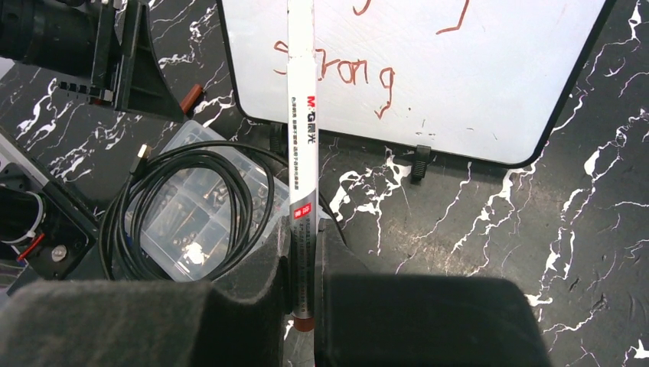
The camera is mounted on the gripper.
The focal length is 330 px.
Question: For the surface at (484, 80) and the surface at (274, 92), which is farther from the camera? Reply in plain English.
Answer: Looks like the surface at (274, 92).

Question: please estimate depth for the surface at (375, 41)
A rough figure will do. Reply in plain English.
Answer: The depth is 0.27 meters.

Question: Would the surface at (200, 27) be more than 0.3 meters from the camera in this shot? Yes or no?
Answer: Yes.

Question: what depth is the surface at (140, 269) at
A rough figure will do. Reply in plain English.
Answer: About 0.31 meters.

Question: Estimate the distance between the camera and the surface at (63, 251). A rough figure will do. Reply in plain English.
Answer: 0.39 meters, roughly.

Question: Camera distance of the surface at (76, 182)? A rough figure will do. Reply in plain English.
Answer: It's about 0.42 meters away.

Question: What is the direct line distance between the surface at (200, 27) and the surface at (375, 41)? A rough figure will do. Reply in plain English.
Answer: Straight line: 0.31 meters.

